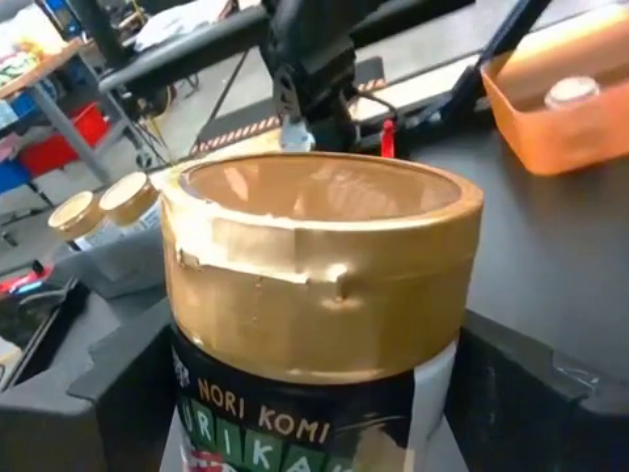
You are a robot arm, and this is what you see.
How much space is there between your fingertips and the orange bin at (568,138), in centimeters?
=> 33.9 centimeters
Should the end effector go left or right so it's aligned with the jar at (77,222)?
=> left
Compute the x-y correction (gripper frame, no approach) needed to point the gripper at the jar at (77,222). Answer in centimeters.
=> 21.9 centimeters to the left, 8.5 centimeters down
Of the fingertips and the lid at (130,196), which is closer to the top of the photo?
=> the lid at (130,196)
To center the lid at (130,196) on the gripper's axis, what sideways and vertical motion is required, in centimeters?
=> 15.0 centimeters to the left, 5.0 centimeters down
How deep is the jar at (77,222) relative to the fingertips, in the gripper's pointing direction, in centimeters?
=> 34.6 centimeters
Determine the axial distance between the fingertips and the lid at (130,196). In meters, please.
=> 0.322 meters
